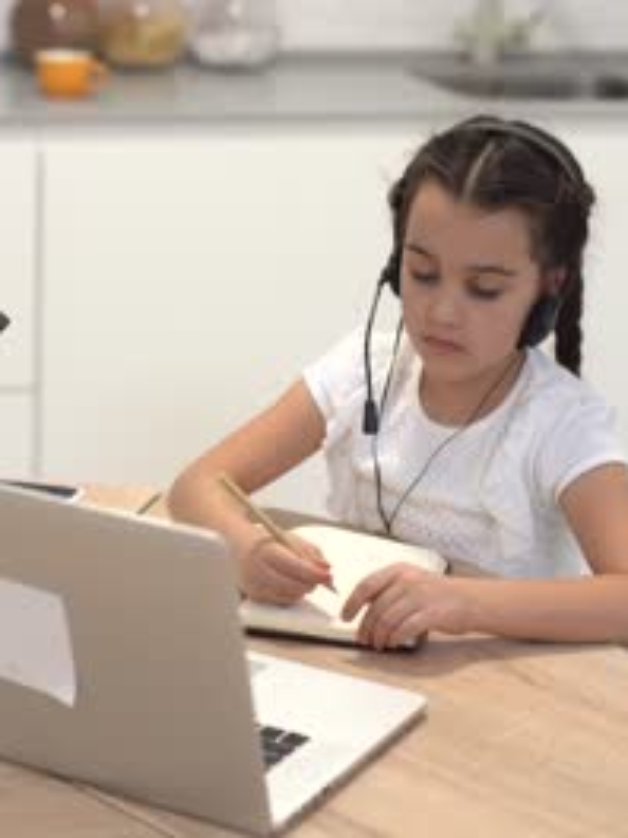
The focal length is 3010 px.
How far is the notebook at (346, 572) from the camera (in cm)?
258.1
